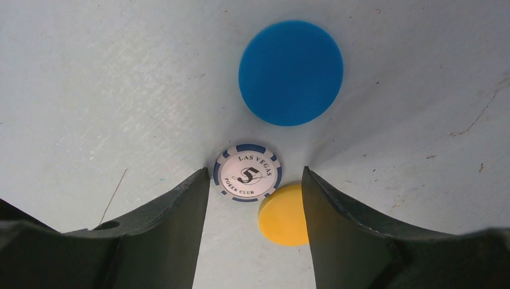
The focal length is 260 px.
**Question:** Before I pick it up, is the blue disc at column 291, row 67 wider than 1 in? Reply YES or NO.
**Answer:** YES

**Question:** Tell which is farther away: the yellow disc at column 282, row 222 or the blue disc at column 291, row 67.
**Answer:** the yellow disc

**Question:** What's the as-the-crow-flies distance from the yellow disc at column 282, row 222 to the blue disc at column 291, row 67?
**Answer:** 3.9 in

